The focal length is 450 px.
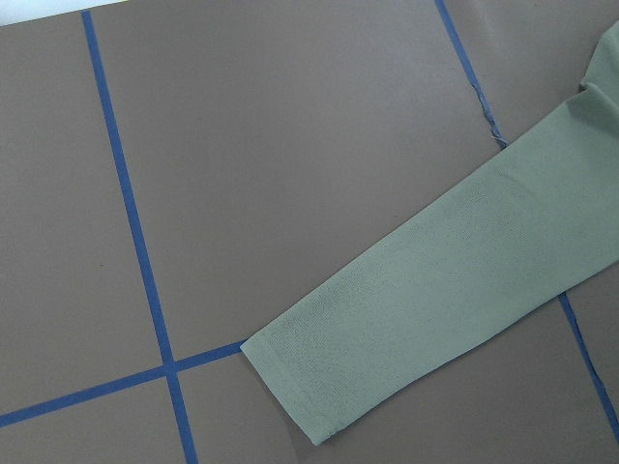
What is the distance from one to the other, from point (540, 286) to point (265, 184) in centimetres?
30.6

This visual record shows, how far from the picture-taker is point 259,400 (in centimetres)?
42.2

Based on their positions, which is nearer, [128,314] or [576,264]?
[128,314]

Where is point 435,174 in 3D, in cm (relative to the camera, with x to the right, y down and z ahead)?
(13.7, -6.6, 48.9)

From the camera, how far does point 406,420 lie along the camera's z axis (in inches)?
16.89

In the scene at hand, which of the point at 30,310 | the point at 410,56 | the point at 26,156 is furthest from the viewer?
the point at 410,56

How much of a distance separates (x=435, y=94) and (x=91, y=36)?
38.6 centimetres

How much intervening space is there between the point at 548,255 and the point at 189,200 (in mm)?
382

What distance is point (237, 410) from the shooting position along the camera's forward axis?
0.418m

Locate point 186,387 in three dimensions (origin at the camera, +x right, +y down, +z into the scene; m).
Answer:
(-0.115, 0.142, 0.418)

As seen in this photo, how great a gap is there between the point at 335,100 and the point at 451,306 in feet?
0.834

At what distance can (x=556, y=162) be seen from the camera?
1.657ft

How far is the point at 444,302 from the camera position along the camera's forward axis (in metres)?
0.458

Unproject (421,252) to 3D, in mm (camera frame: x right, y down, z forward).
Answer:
(115, 19, 467)

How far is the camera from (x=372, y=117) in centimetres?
49.8

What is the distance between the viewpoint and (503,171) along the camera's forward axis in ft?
1.628

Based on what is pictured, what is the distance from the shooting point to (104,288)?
1.416ft

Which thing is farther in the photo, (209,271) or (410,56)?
(410,56)

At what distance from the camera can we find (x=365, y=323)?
1.461 ft

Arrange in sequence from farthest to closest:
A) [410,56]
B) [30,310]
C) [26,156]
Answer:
[410,56]
[26,156]
[30,310]

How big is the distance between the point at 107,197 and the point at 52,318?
0.126m

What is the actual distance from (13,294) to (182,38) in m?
0.317

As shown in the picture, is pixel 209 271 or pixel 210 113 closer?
pixel 209 271
